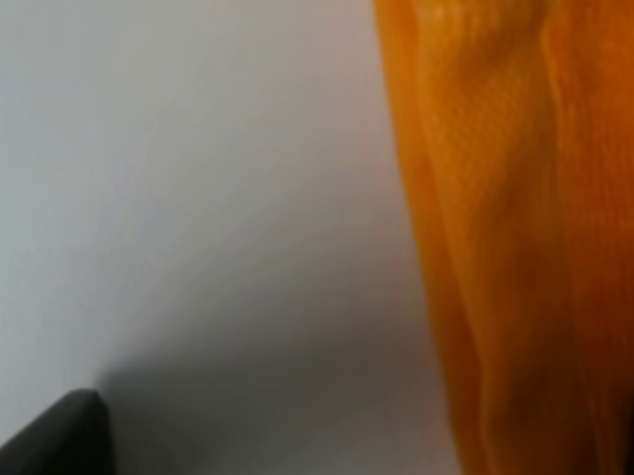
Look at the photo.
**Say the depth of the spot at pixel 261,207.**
4.5 inches

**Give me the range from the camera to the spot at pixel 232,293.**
4.5 inches

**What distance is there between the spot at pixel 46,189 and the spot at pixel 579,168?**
2.9 inches

